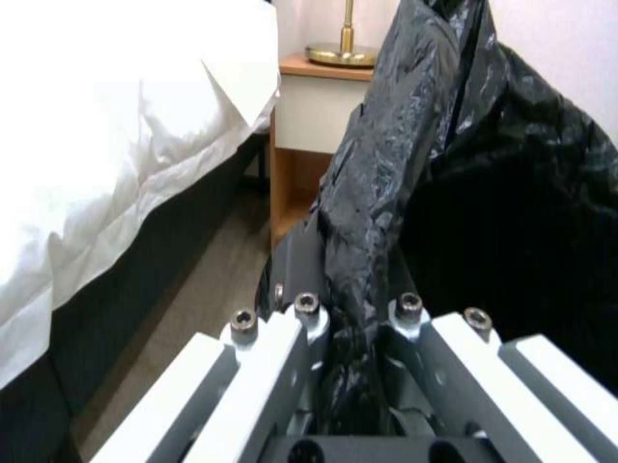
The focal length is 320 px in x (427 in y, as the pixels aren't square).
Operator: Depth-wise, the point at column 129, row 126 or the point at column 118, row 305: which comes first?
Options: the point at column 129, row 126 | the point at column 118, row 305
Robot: the point at column 129, row 126
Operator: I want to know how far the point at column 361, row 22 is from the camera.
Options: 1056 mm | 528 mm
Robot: 1056 mm
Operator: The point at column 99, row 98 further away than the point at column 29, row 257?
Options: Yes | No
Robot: Yes
